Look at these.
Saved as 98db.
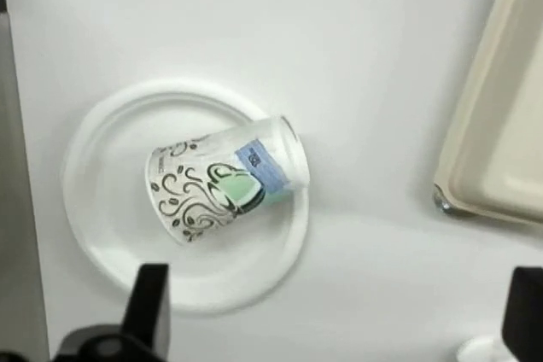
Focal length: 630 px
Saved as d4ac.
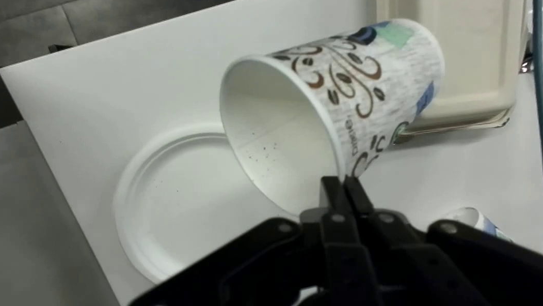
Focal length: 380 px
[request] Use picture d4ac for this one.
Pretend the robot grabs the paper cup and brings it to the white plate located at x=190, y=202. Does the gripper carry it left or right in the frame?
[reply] left
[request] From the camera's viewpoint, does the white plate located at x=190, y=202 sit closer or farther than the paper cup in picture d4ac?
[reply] farther
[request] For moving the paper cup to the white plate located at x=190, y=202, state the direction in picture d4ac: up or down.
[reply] down
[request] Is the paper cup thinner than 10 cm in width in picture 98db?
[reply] yes
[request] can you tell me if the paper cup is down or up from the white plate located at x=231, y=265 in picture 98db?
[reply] up
